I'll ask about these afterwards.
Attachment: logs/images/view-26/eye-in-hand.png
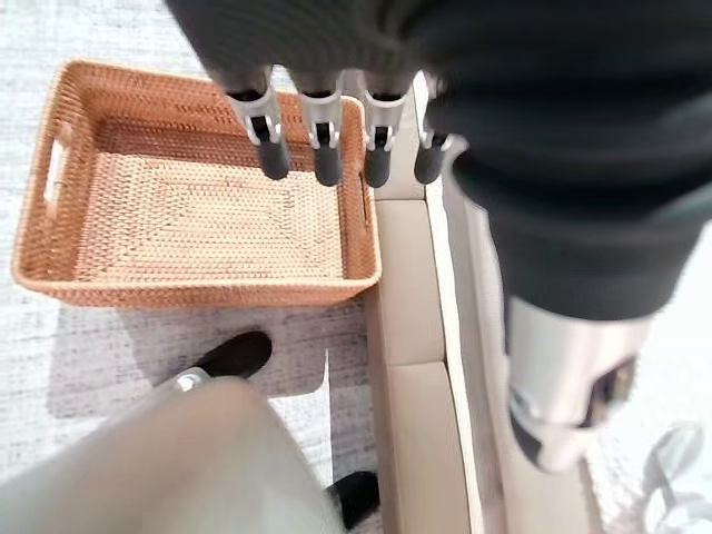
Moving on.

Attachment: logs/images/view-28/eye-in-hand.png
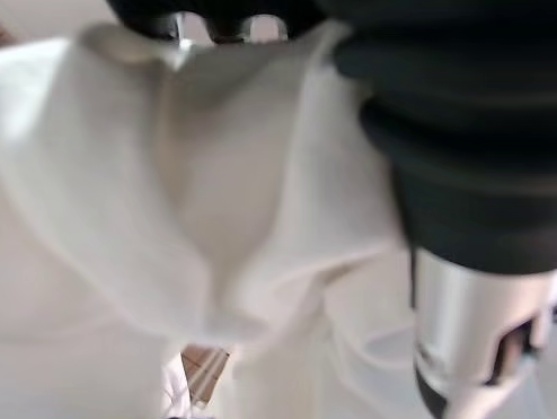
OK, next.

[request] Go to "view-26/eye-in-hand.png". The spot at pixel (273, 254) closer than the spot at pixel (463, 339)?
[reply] nope
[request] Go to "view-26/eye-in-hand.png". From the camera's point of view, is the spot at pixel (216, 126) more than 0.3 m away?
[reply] yep
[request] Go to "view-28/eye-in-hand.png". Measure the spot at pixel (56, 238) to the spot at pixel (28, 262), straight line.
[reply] Just about 0.027 m.
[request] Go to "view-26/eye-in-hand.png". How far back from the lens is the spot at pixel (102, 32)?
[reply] Maybe 0.693 m.
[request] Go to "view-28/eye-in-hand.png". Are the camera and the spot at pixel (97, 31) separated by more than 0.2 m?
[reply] nope
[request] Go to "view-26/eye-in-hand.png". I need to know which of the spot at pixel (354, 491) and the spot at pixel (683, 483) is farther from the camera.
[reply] The spot at pixel (354, 491), I'd say.
